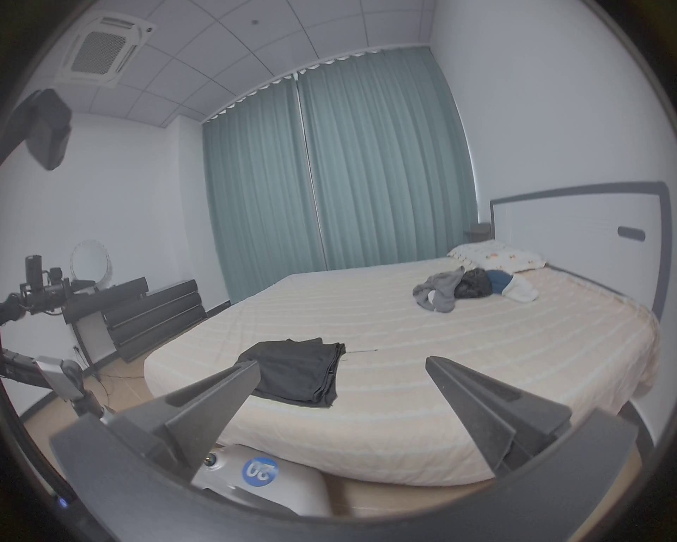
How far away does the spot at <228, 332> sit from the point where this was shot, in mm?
roughly 719 mm
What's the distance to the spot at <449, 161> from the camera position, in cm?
roughly 149.2 cm
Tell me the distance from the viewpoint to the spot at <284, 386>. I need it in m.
roughly 0.392 m
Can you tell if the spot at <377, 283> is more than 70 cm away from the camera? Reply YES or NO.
YES
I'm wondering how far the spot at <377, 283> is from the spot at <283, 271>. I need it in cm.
roughly 142.2 cm
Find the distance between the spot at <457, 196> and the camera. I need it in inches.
roughly 61.9 in
